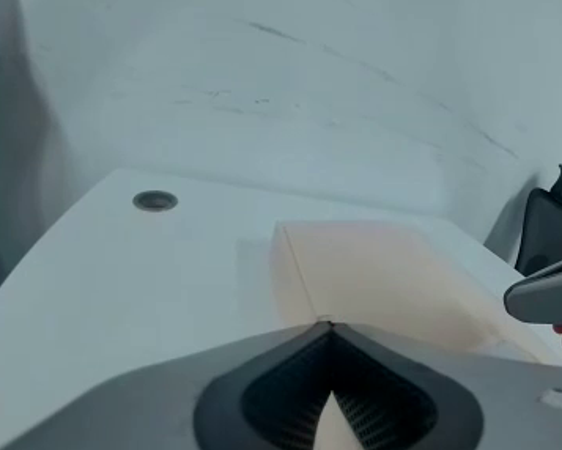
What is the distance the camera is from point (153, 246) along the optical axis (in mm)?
282

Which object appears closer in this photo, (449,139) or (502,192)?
(449,139)

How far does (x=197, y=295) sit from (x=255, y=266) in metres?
0.082

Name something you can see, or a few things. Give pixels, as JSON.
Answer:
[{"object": "box", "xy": [380, 277]}]

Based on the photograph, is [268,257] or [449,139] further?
[449,139]

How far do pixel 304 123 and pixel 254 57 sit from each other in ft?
0.531

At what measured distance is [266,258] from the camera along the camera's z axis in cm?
31.8

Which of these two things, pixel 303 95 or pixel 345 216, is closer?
pixel 303 95

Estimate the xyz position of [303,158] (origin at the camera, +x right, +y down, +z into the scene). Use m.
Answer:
(0.045, -0.145, 0.498)

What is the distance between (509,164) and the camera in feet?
2.036

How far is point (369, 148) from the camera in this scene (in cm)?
51.2

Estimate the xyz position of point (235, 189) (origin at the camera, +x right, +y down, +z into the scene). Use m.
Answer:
(-0.092, -0.070, 0.476)

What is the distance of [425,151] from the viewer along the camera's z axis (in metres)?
0.541

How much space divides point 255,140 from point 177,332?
374 millimetres

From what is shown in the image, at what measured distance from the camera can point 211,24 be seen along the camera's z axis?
34.0cm

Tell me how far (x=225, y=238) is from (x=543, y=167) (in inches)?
53.81

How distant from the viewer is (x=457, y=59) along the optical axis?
1.362 feet

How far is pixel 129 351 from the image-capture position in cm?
17.2
